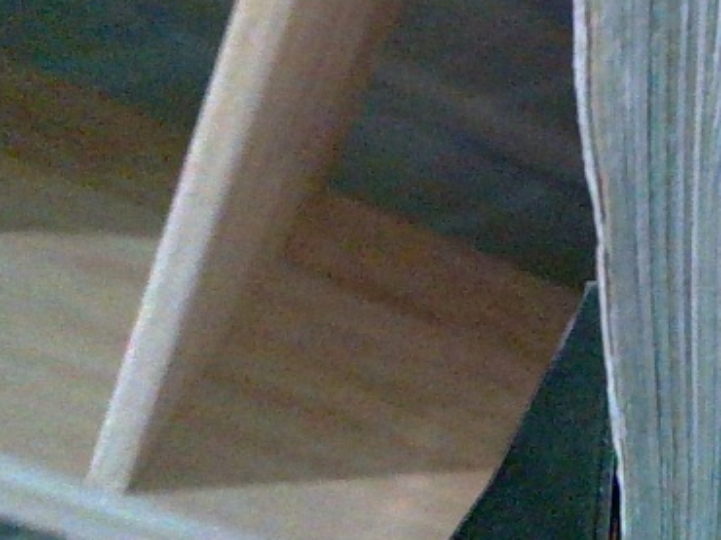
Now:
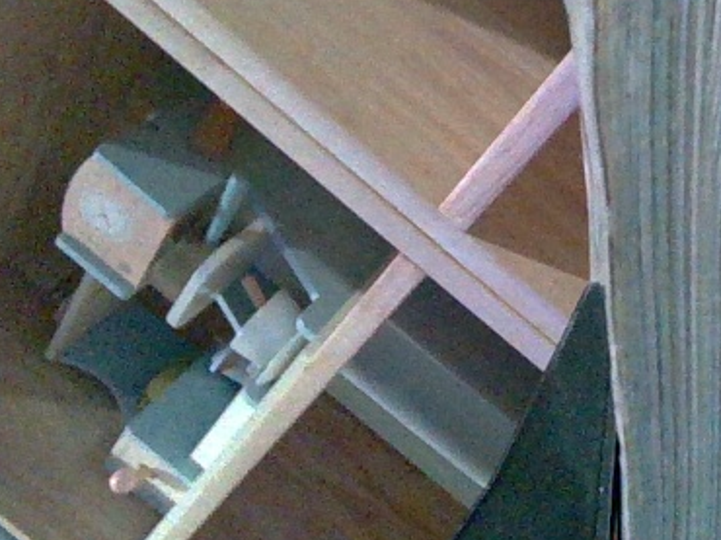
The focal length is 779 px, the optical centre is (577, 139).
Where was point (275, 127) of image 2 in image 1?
out of view
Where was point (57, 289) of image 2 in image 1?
out of view
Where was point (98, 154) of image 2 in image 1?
out of view
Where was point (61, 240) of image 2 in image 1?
out of view
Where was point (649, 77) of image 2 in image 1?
moved
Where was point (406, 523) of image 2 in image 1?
out of view
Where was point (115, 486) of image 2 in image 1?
out of view
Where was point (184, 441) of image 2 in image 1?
out of view
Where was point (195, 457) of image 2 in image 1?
out of view
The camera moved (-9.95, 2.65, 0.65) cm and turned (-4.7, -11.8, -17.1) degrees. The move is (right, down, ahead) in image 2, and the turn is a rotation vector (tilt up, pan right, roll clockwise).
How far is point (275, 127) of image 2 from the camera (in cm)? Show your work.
Same point in image 1: out of view, so can't triangulate
Depth by eye: about 37.3 cm
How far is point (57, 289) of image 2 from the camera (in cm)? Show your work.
Same point in image 1: out of view, so can't triangulate
Depth by eye: about 79.2 cm
